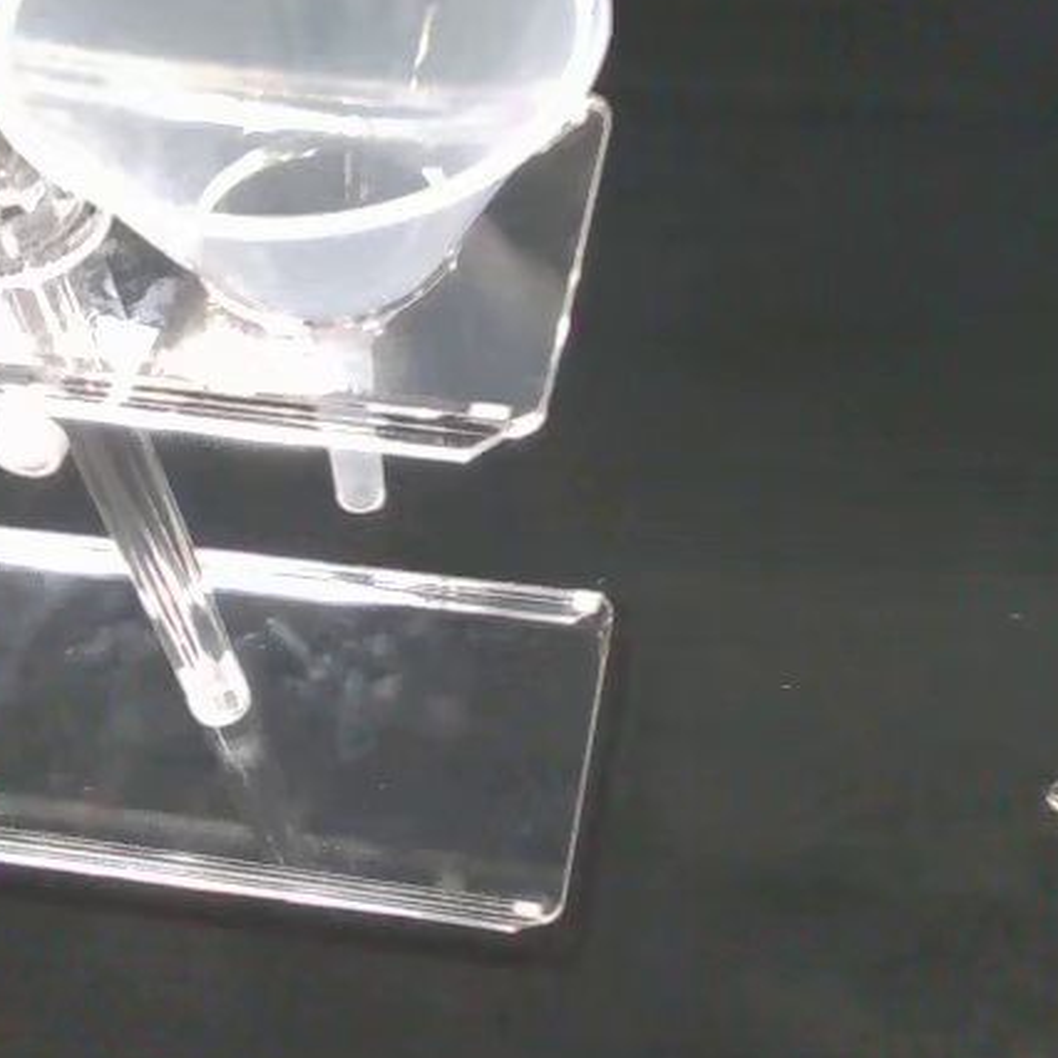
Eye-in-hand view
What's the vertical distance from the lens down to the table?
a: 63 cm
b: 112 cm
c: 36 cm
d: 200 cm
c
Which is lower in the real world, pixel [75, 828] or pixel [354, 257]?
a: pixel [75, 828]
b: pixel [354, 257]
a
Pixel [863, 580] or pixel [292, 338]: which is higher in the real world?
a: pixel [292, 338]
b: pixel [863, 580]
a
